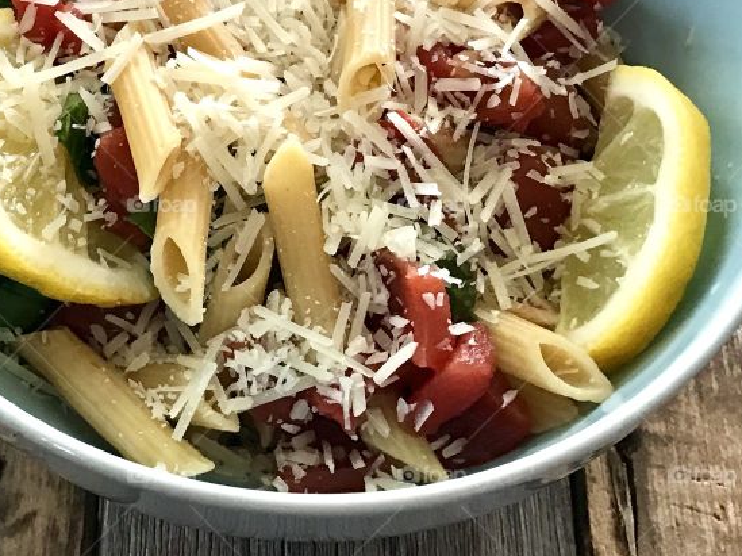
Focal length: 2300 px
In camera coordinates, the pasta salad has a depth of 41.7cm.
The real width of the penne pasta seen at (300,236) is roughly 0.9cm.
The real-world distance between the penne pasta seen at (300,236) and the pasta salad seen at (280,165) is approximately 1.4cm.
